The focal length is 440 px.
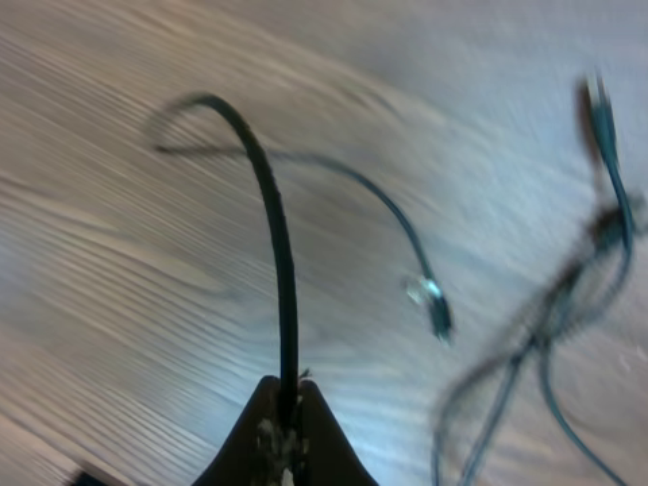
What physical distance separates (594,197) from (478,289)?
0.084m

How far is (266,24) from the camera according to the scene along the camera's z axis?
280 millimetres

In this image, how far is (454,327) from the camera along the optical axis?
0.288 metres

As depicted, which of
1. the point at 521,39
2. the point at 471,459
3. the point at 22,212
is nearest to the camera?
the point at 521,39

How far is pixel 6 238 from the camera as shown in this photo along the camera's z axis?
33.0 cm

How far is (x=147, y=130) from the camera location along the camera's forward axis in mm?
301

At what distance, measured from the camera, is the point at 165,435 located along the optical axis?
1.085 feet

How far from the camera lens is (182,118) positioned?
29.7 cm

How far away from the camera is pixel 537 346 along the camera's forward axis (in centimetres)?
28.2

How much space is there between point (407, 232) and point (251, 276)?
10.9 centimetres

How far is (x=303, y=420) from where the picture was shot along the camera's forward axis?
0.244 feet

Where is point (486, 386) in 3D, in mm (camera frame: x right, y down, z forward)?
(104, 93, 290)

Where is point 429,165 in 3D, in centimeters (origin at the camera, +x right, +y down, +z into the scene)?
(6.5, -4.8, 27.7)

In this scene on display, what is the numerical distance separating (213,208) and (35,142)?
15.1 centimetres

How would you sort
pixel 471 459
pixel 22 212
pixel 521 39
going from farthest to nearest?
1. pixel 22 212
2. pixel 471 459
3. pixel 521 39

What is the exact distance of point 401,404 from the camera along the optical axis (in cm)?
30.0

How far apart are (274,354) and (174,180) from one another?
0.465ft

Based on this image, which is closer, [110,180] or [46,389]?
[110,180]

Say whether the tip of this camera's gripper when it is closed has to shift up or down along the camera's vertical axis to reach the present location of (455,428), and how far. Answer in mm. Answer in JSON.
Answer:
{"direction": "down", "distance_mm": 90}

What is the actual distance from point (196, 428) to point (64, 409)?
11.7 cm

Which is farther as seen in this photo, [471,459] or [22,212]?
[22,212]

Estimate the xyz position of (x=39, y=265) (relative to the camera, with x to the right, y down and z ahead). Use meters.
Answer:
(-0.224, 0.018, 0.328)

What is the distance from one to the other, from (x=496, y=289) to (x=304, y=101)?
0.557 feet

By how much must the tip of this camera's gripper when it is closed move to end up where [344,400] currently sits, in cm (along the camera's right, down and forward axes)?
(2.2, 7.5, 21.1)

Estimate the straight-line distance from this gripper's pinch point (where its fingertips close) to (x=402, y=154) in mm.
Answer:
212

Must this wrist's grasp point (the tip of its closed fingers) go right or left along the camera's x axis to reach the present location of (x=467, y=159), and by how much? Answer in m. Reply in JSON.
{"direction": "right", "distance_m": 0.095}

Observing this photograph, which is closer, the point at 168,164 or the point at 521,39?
the point at 521,39
